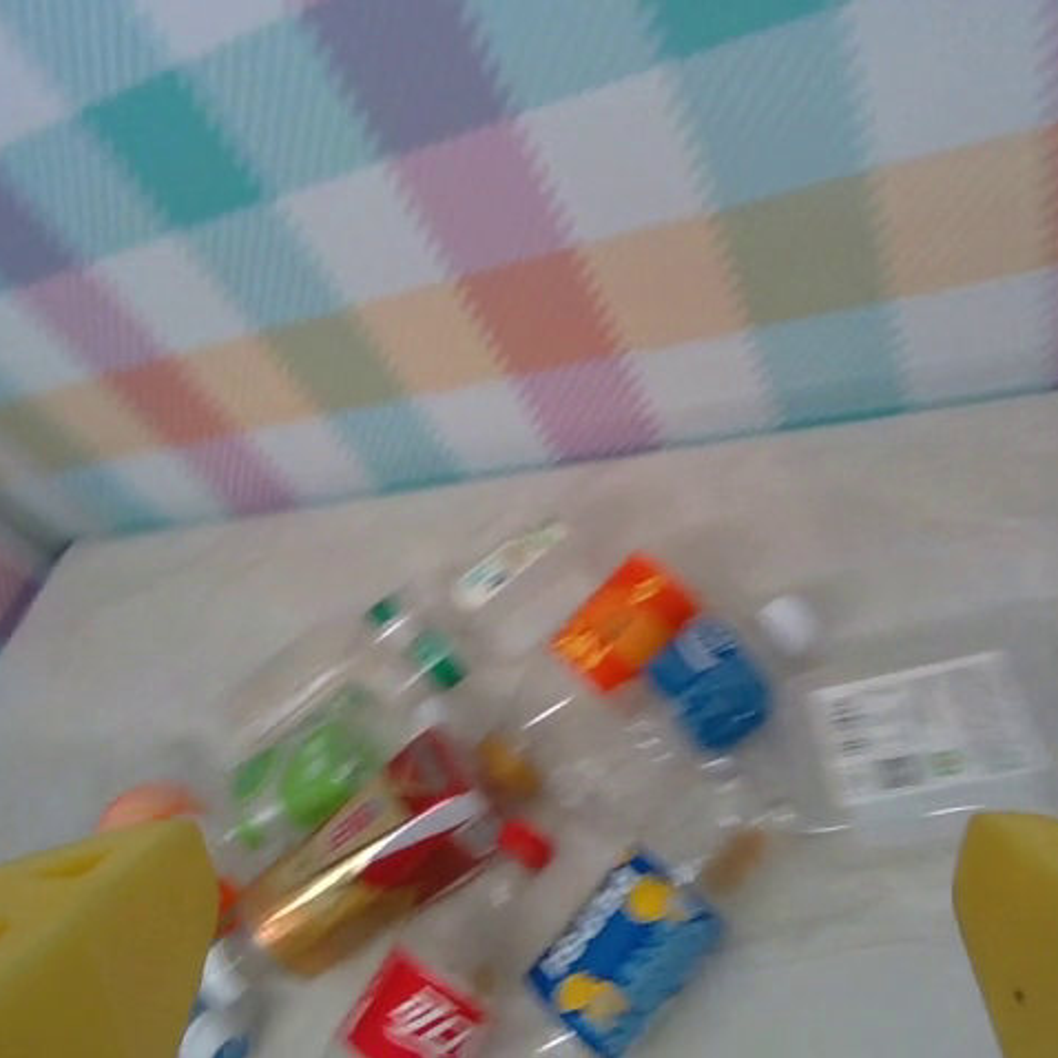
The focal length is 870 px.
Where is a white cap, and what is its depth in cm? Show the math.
Position in the image: (786, 618)
Edge pixels: (777, 598), (804, 653)
Size in the image = sqrt((804 - 777)**2 + (653 - 598)**2) = 61 px
True size ~ 3.2 cm
Depth = focal length * true size / size in the image = 870 * 3.2 / 61 = 45.6 cm
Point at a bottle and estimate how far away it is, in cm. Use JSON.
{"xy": [423, 1008], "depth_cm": 38.9}
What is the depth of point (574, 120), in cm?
47.5
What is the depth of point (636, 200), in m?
0.51
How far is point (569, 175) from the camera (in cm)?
50.1
